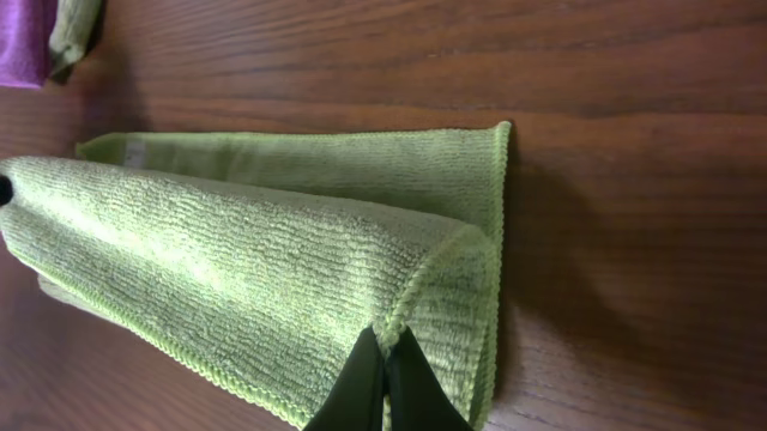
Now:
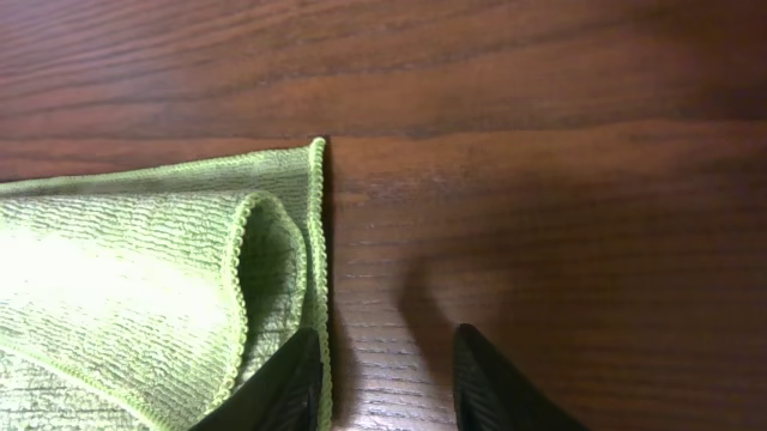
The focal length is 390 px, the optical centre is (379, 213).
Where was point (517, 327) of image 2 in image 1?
[689, 307]
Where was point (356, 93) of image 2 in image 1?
[530, 70]
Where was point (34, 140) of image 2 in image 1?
[213, 99]
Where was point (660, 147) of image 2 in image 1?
out of view
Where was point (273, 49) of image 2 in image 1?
[445, 25]
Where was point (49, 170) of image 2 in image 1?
[226, 126]
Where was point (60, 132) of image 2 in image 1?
[236, 93]
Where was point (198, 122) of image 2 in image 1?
[365, 90]
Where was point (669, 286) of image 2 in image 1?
out of view
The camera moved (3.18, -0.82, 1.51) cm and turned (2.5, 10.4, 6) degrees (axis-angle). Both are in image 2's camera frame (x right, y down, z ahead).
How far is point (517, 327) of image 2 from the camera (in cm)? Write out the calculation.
Match in image 1: (689, 307)
Lens distortion: small
Corrected for the turn = (689, 307) rotated by (-2.5, -10.4, -6) degrees = (597, 287)
Disparity in x = 597 - 517 = 80 px
Pixels from centre = 597 - 379 = 218 px
Depth = (focal length * move right - pixels from centre * move ahead) / disparity = (390 * 3.18 - 218 * 1.51) / 80 = (1240.2 - 329.18) / 80 = 911.02 / 80 = 11.4 cm
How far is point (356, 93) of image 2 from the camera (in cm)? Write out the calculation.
Match in image 1: (530, 70)
Lens distortion: small
Corrected for the turn = (530, 70) rotated by (-2.5, -10.4, -6) degrees = (438, 85)
Disparity in x = 438 - 356 = 82 px
Pixels from centre = 438 - 379 = 59 px
Depth = (focal length * move right - pixels from centre * move ahead) / disparity = (390 * 3.18 - 59 * 1.51) / 82 = (1240.2 - 89.09) / 82 = 1151.11 / 82 = 14.0 cm
